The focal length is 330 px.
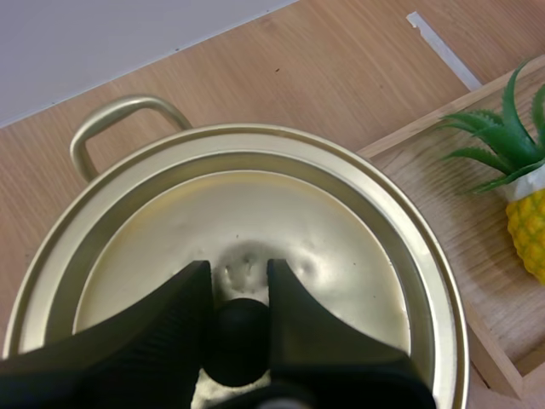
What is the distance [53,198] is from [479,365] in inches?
11.34

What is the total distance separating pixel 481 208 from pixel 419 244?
0.108m

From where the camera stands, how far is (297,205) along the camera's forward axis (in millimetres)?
149

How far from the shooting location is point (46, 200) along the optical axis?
0.220 metres

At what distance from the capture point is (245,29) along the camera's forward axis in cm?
27.0

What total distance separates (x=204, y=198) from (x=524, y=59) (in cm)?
28.6

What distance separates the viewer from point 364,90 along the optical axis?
0.835 feet

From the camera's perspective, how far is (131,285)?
139mm

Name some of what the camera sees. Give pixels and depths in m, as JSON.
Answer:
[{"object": "lid", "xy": [281, 214], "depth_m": 0.147}, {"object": "pineapple", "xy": [526, 226], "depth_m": 0.180}]

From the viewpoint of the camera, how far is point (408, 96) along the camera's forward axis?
254mm

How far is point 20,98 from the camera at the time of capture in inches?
9.39

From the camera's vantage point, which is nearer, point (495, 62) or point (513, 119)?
point (513, 119)

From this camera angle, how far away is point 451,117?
7.50 inches

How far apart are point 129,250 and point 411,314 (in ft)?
0.401

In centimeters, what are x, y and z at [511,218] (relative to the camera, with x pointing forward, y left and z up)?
(19.2, -13.6, -0.9)

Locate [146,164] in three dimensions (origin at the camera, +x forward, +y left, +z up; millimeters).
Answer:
(146, 58, 17)

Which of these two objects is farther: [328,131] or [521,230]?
[328,131]

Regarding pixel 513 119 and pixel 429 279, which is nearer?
pixel 429 279
